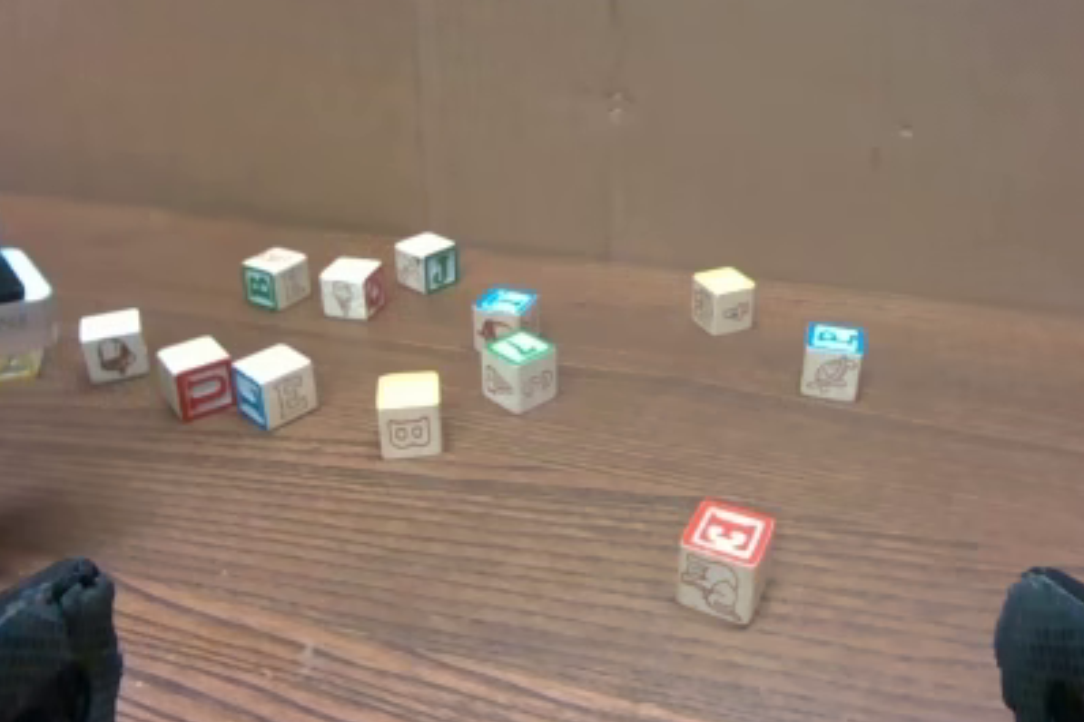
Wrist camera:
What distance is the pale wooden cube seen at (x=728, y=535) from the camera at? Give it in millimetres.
335
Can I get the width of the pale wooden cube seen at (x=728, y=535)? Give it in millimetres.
32
